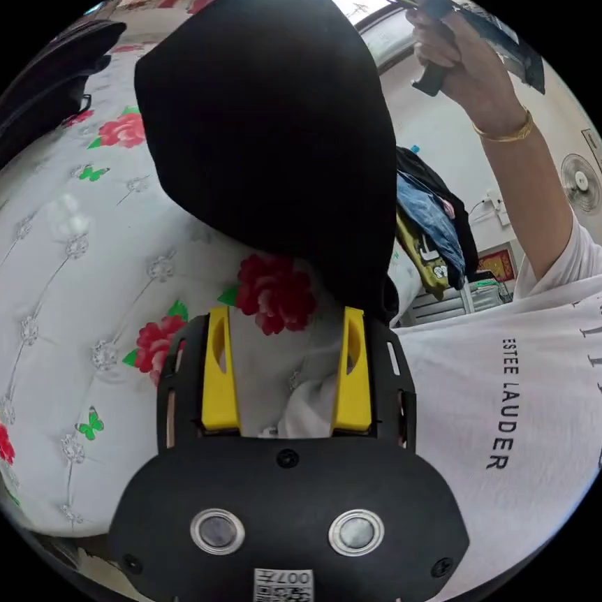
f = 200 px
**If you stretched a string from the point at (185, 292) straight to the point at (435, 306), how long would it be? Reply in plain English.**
The direct distance between the point at (185, 292) and the point at (435, 306) works out to 71.7 inches.

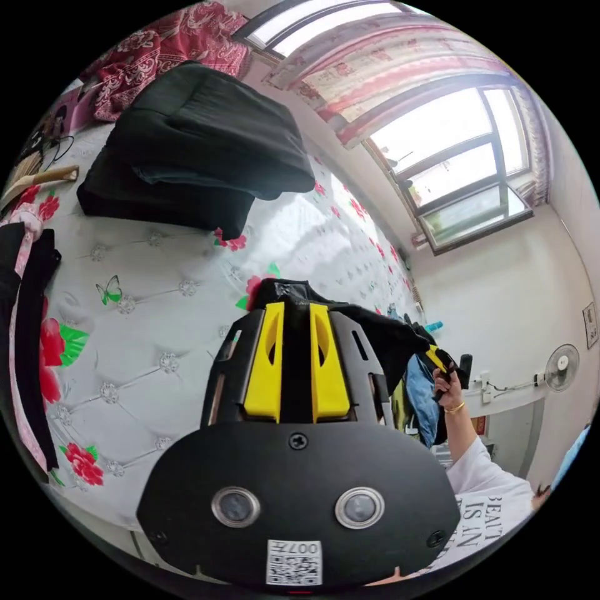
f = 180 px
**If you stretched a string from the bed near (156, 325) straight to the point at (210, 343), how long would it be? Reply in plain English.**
The direct distance between the bed near (156, 325) and the point at (210, 343) works out to 4.0 inches.

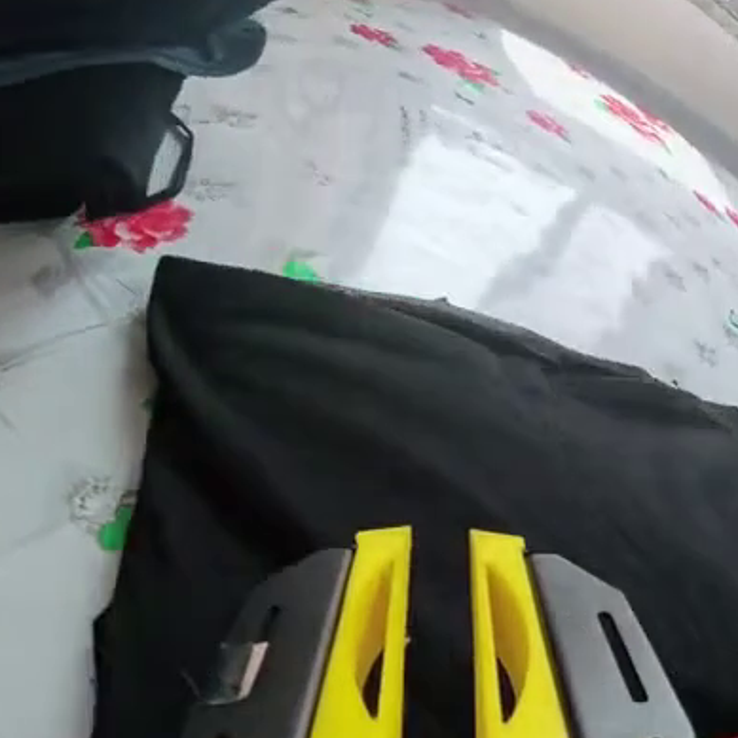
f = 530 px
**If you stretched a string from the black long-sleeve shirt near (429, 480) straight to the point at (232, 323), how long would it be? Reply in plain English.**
The direct distance between the black long-sleeve shirt near (429, 480) and the point at (232, 323) works out to 5.7 inches.

